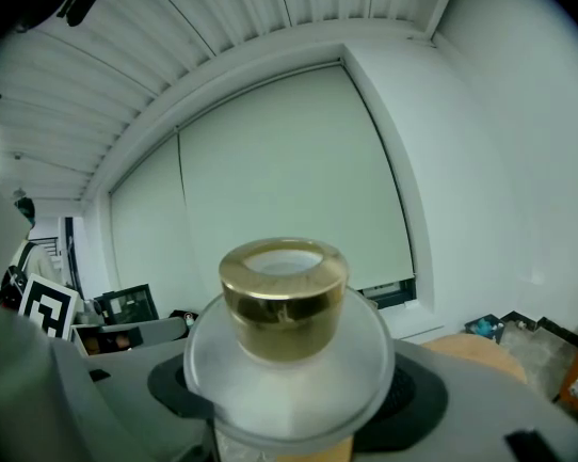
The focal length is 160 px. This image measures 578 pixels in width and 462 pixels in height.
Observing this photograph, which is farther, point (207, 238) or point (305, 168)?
point (207, 238)

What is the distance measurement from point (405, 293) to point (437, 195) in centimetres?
81.8

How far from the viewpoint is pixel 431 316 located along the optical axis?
0.764 meters

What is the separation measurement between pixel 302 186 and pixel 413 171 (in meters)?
0.764

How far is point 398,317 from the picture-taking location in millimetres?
913

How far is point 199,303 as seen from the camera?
4.433ft

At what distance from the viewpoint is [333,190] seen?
1143 mm

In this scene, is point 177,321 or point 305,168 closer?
point 177,321

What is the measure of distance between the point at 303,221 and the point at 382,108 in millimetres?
1045

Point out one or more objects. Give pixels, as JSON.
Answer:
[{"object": "frosted glass container", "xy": [286, 371]}]

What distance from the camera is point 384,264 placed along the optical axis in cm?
103.8

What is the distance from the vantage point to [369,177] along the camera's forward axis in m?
1.099

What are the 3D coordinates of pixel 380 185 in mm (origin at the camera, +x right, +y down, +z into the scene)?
(667, -351, 1083)

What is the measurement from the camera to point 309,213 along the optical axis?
116.8 cm

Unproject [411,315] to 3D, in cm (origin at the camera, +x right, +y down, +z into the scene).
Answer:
(87.0, 58.0, 87.4)

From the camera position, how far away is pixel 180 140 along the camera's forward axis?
1489 millimetres

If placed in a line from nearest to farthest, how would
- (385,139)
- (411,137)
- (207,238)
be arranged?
(411,137)
(385,139)
(207,238)

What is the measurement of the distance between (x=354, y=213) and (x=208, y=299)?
4.765 ft
